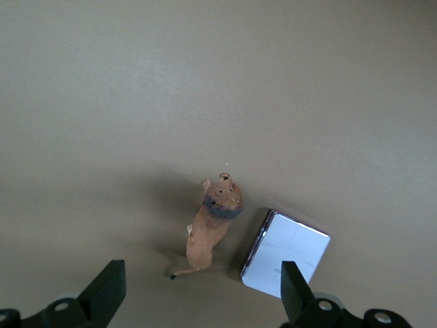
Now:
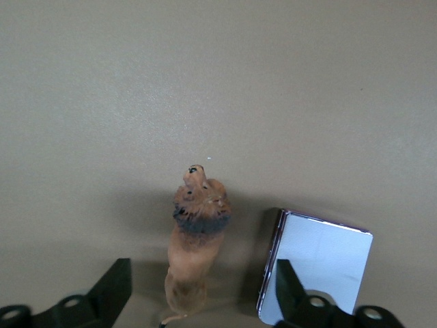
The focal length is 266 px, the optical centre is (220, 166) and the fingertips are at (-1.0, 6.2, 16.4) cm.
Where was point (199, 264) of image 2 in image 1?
[214, 237]
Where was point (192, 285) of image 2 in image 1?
[207, 250]
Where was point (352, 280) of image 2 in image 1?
[310, 266]
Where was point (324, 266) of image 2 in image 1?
[293, 253]
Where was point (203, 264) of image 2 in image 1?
[216, 238]
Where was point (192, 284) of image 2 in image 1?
[207, 250]
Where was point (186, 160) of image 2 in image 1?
[211, 162]
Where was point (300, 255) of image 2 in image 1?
[277, 243]
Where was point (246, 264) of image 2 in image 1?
[238, 243]
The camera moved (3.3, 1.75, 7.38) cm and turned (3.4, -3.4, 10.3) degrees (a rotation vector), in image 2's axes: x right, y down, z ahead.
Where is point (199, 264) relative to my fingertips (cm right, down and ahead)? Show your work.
Same point in image 1: (214, 237)
Lens distortion: small
With the camera's turn undone = (214, 237) rotated by (-3.4, 3.4, -10.3) degrees = (244, 253)
Shift in x = 244 - 199 = 45 px
Pixels from centre = 244 - 220 = 24 px
Depth = (focal length × move right - pixels from centre × move ahead) / shift = (266 × 3.3 - 24 × 7.38) / 45 = (877.8 - 177.12) / 45 = 700.68 / 45 = 15.6 cm
Right of the camera = (x - centre x) × depth / focal length = (199 - 220) × 15.6 / 266 = -1.2 cm
Down from the camera = (y - centre y) × depth / focal length = (264 - 166) × 15.6 / 266 = 5.7 cm
Offset = (right, down, depth) - fingertips = (-1.2, 5.7, 15.6) - (-1.0, 6.2, 16.4) = (-0.2, -0.5, -0.8) cm
Would the fingertips close on that exact spot? yes
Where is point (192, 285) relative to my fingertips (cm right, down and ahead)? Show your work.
Same point in image 1: (207, 250)
Lens distortion: small
With the camera's turn undone = (207, 250) rotated by (-3.4, 3.4, -10.3) degrees = (240, 267)
Shift in x = 240 - 192 = 48 px
Pixels from centre = 240 - 220 = 20 px
Depth = (focal length × move right - pixels from centre × move ahead) / shift = (266 × 3.3 - 20 × 7.38) / 48 = (877.8 - 147.6) / 48 = 730.2 / 48 = 15.2 cm
Right of the camera = (x - centre x) × depth / focal length = (192 - 220) × 15.2 / 266 = -1.6 cm
Down from the camera = (y - centre y) × depth / focal length = (285 - 166) × 15.2 / 266 = 6.8 cm
Offset = (right, down, depth) - fingertips = (-1.6, 6.8, 15.2) - (-1.0, 6.2, 16.4) = (-0.6, 0.6, -1.2) cm
Would the fingertips close on that exact spot? yes
